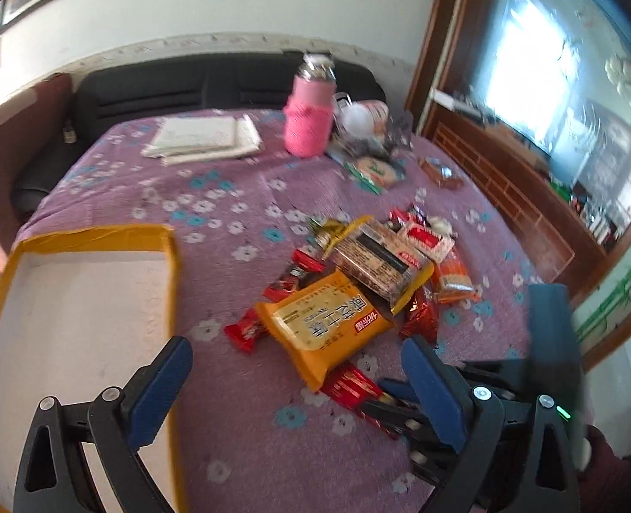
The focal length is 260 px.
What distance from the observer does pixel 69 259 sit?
0.672 ft

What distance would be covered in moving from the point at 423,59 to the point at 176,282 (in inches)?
71.63

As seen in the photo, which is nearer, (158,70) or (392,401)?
(392,401)

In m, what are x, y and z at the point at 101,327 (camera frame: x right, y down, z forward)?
(-0.198, 0.066, 0.180)

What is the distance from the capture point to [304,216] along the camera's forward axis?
342 mm

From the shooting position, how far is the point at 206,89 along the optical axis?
1.10m

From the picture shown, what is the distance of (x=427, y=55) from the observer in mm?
1196

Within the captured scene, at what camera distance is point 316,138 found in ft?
1.43

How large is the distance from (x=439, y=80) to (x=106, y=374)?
177.3cm

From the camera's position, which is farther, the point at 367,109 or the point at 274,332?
the point at 367,109

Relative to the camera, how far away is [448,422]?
0.06 metres

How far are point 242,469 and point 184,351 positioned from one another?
12.6 centimetres

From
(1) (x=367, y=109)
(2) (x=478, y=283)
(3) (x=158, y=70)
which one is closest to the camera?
(2) (x=478, y=283)

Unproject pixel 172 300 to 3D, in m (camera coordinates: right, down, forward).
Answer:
(-0.110, 0.034, 0.180)

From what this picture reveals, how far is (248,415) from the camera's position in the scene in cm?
17.3

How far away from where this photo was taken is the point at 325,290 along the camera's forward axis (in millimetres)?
232

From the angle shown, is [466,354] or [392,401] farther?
[466,354]

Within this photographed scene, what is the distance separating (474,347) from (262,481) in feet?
0.86

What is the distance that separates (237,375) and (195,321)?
0.209 feet

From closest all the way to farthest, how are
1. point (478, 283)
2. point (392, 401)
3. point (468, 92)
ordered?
point (392, 401) → point (478, 283) → point (468, 92)

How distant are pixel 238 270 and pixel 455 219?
0.37 m

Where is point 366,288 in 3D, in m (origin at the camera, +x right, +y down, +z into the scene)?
(0.051, 0.031, 0.259)

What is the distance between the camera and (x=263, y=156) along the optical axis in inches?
16.45
